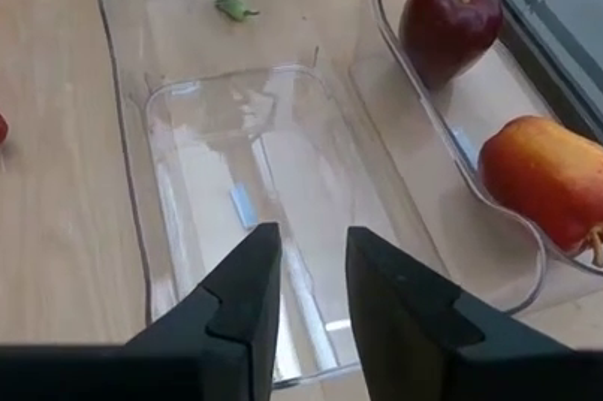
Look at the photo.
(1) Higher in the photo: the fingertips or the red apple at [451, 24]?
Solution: In the photo, the red apple at [451, 24] appears higher than the fingertips.
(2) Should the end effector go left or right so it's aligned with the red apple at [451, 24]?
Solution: Relative to my fingers, the red apple at [451, 24] is on my right.
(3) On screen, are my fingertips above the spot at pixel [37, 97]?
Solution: No.
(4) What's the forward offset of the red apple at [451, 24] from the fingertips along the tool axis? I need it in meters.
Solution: The along-axis distance from the fingertips to the red apple at [451, 24] works out to 0.251m.
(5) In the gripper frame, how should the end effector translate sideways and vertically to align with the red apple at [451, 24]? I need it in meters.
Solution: The sideways and vertical offset from the gripper's axis to the red apple at [451, 24] is 0.113m to the right and 0.027m up.
